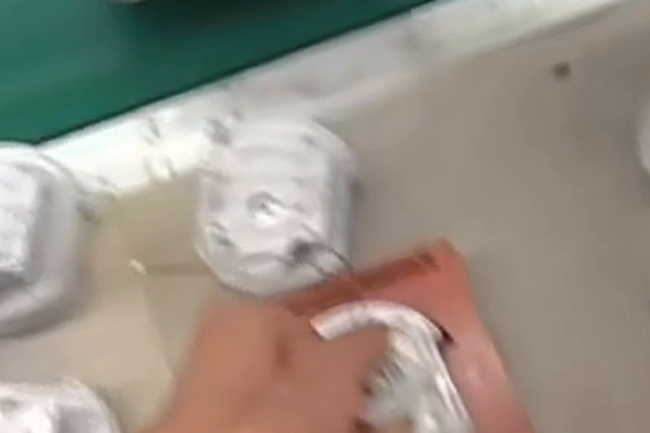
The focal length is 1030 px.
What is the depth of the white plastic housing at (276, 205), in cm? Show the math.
Opposite edges: (272, 116), (272, 296)
Actual size ≈ 7.1 cm
Size in the image = 296 - 116 = 180 px
Depth = focal length · actual size / size in the image = 1030 · 7.1 / 180 = 40.6 cm
